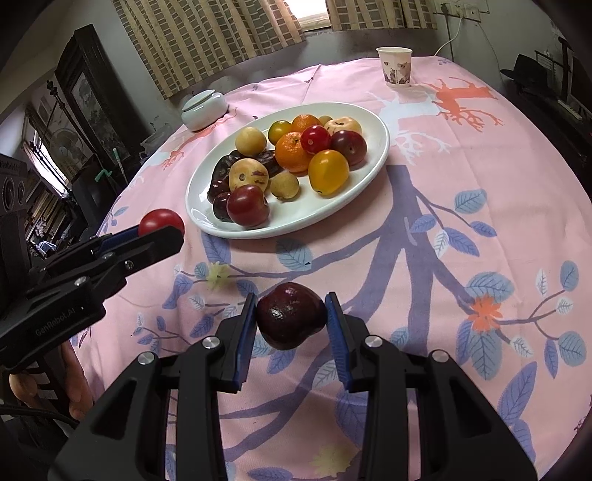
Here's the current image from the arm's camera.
straight-line distance the spot at pixel (420,360) to the spot at pixel (349,356) (inches) ... 1.2
depth at the spot at pixel (306,367) (inches) ... 5.5
the spot at pixel (397,198) z distance from camera (inches) ... 7.6
camera-to-spot at pixel (199,320) distance (inches) ... 7.3
3D dist the spot at pixel (306,367) to the spot at pixel (397,198) (inches) ... 6.4
nearer item, the spot at pixel (476,302) vs the spot at pixel (349,356) ... spot at pixel (349,356)
